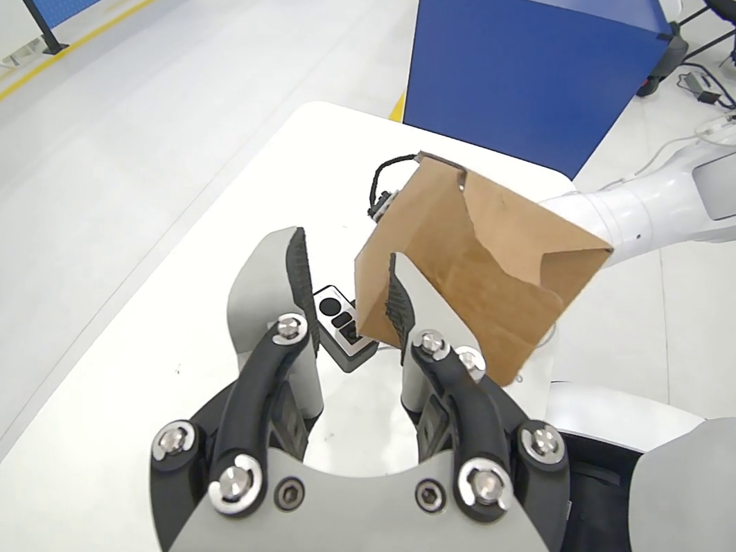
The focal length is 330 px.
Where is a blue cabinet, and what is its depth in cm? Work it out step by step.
Position in the image: (529, 70)
Endpoints: (415, 26), (634, 92)
Span in pixels = sqrt((634 - 415)^2 + (92 - 26)^2) = 229 px
Actual span ≈ 61.3 cm
Depth = focal length * actual span / span in pixels = 330 * 61.3 / 229 = 88.3 cm
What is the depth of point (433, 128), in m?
1.160
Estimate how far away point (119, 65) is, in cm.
206.5
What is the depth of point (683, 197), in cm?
30.3
